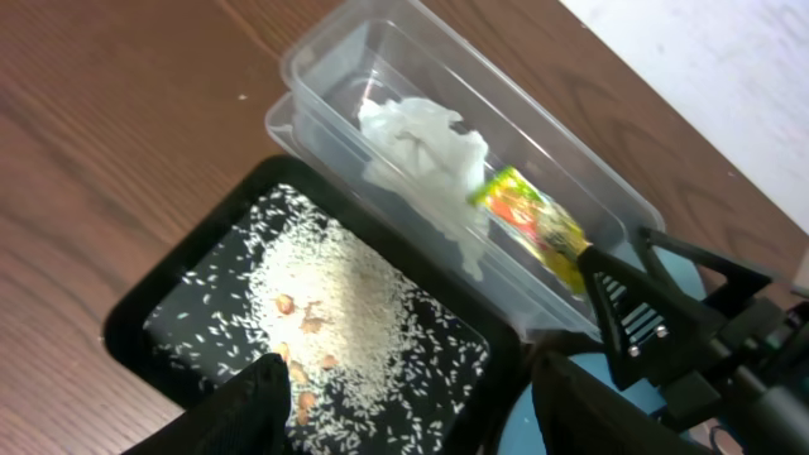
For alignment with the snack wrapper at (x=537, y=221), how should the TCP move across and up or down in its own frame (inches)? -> 5.0 in right; 3.8 in down
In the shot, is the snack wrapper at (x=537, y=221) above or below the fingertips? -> above
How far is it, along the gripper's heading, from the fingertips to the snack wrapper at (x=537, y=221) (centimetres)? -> 29.1 cm
